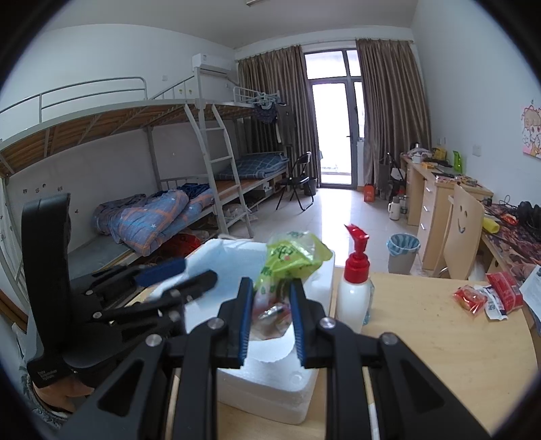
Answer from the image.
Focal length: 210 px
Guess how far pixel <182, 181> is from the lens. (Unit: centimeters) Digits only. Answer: 240.7
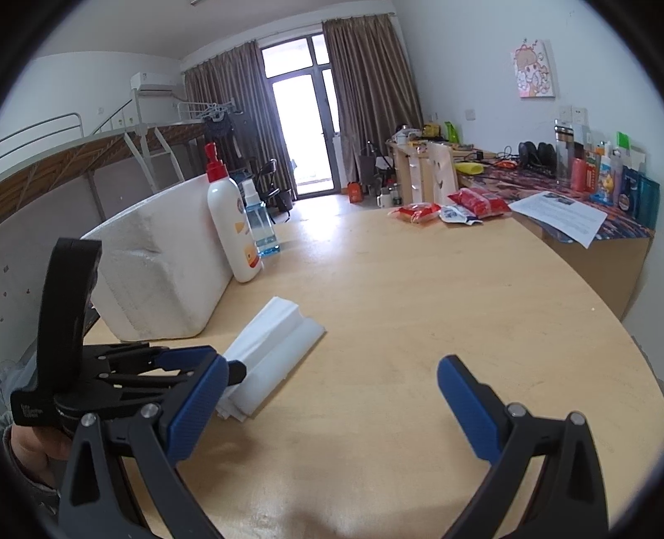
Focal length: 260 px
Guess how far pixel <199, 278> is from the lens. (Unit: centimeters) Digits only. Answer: 27.3
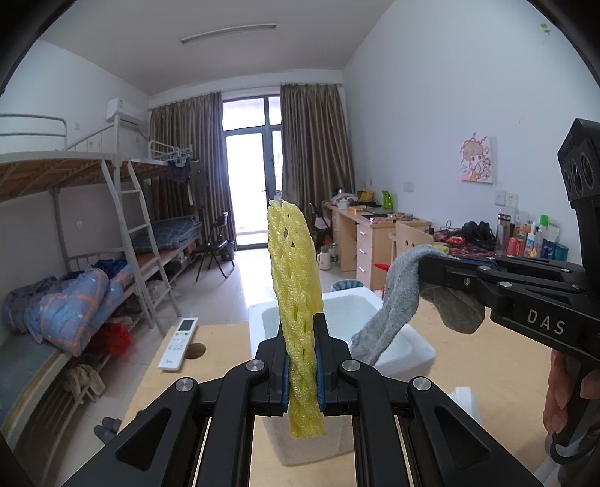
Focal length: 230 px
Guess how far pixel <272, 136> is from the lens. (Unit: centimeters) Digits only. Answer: 328.9
